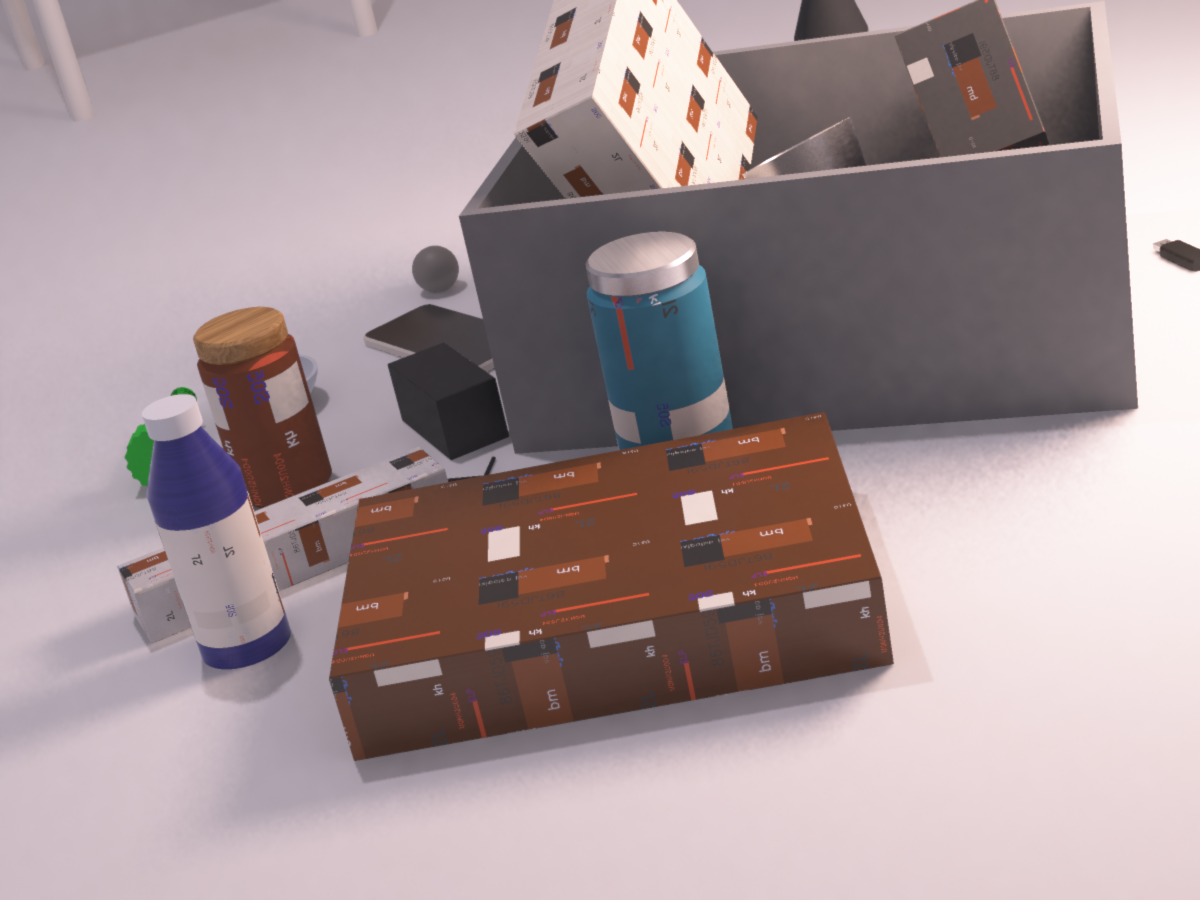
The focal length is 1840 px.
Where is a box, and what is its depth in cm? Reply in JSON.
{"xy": [604, 588], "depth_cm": 94.8}
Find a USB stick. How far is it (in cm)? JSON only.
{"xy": [1179, 253], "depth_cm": 128.6}
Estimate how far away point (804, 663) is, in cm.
92.9
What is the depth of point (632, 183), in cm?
117.7
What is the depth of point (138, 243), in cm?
179.0
